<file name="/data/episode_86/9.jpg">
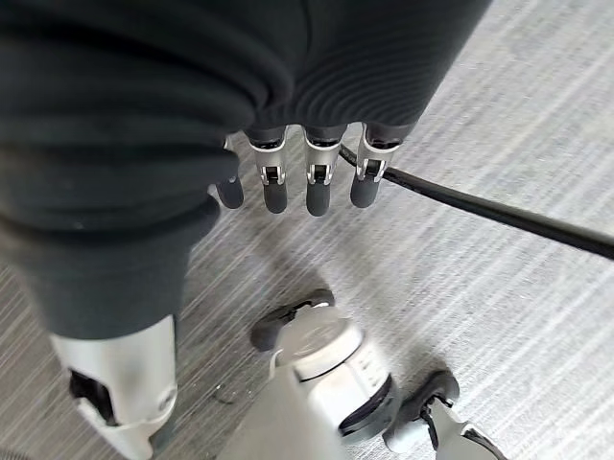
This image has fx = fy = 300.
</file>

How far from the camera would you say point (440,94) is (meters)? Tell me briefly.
Close to 0.565 m.
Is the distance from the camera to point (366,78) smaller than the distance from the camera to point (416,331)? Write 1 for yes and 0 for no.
1
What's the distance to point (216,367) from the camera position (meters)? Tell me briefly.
It's 0.592 m away.
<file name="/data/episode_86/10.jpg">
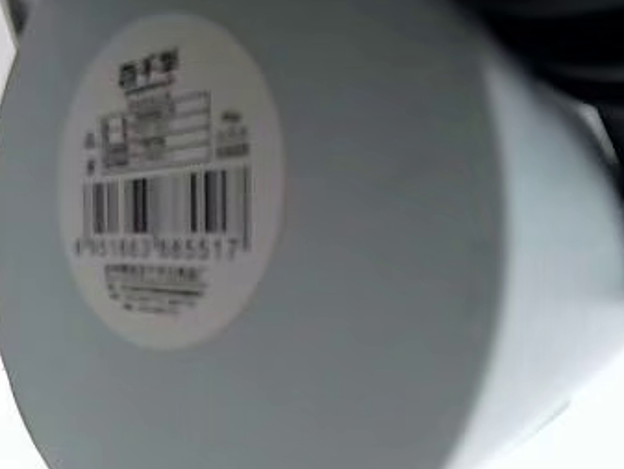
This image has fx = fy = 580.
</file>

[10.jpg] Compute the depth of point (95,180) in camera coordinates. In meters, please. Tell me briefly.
I'd say 0.074 m.
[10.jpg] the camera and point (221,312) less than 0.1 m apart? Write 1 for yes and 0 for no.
1
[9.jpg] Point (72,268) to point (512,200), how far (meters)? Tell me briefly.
About 0.703 m.
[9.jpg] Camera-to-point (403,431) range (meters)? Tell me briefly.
Looks like 0.575 m.
